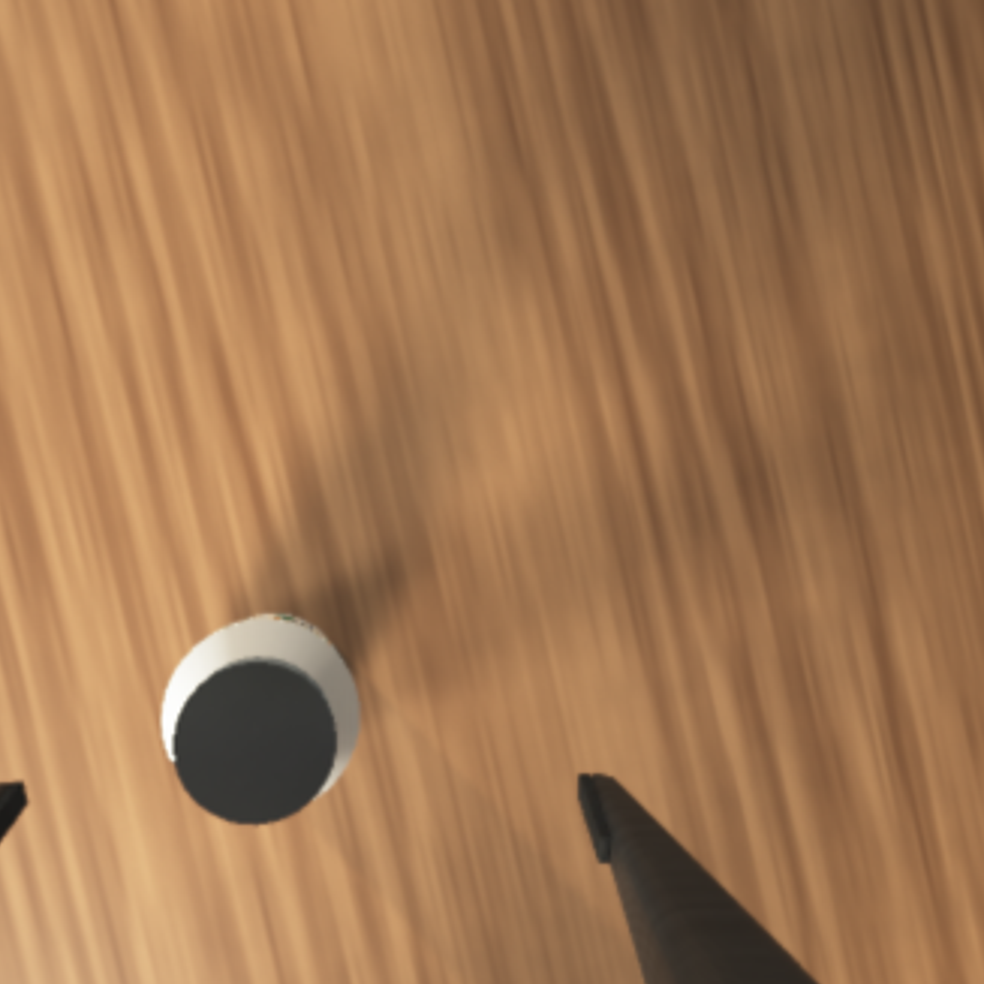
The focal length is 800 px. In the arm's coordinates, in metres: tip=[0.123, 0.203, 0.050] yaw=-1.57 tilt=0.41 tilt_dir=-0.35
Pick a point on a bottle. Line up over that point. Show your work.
Bottle: pixel (260, 720)
Spot straight below the gripper: (300, 758)
Offset right in the image ~ -0.007 m
Offset up in the image ~ 0.008 m
Image right, in the arm's axes = (cos(yaw), sin(yaw)) = (cos(-1.57), sin(-1.57)) = (0.001, -1.000)
Image up, in the arm's axes = (-sin(yaw), cos(yaw)) = (1.000, 0.001)
Move = offset right * image right + offset up * image up = -0.007 * (0.001, -1.000) + 0.008 * (1.000, 0.001) = (0.008, 0.007) m
Goal = tip + move = (0.123, 0.203) + (0.008, 0.007) = (0.131, 0.210) m
Distance to move = sqrt(0.008**2 + 0.007**2) = 0.011 m
Lined up before moving (within 0.02 m)? 0.011 < 0.02, so yes
